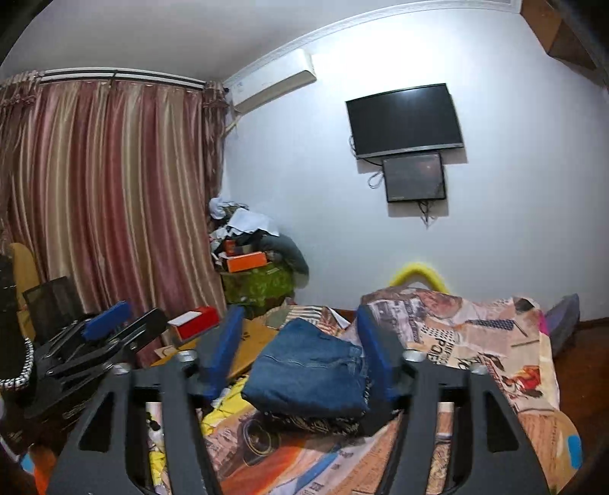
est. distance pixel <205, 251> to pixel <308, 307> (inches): 39.4
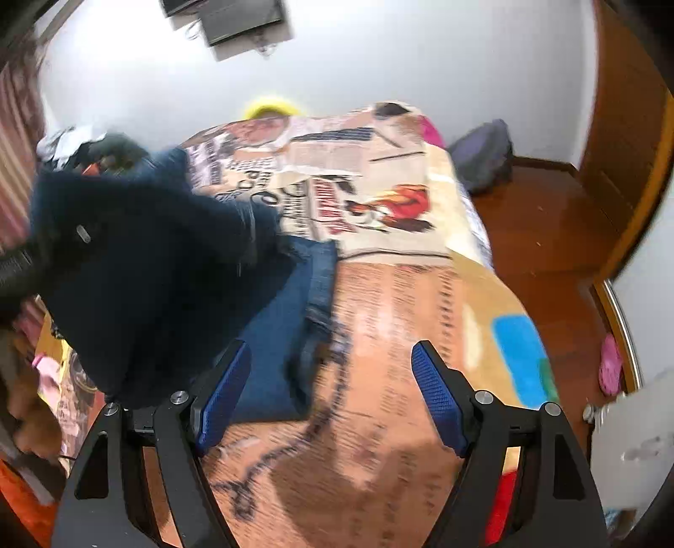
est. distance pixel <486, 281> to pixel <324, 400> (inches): 9.0
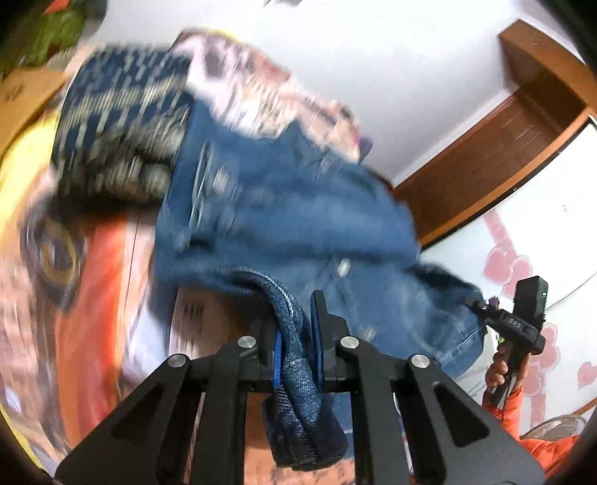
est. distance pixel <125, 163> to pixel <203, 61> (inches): 16.5
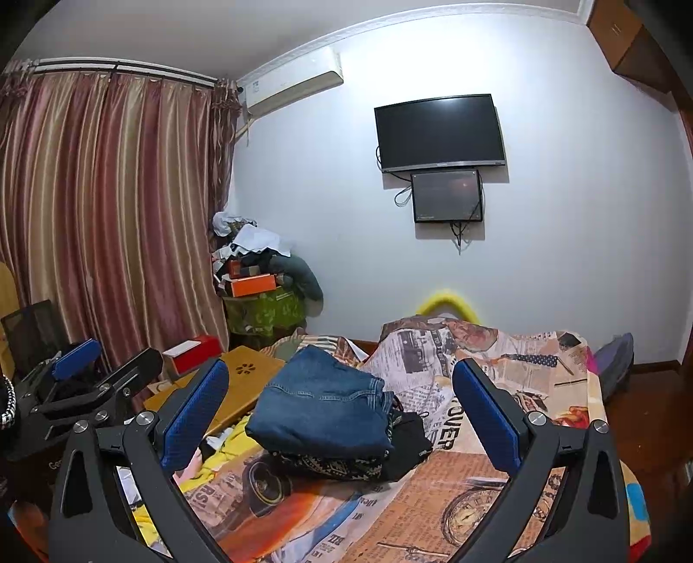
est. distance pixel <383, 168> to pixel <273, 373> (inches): 47.9
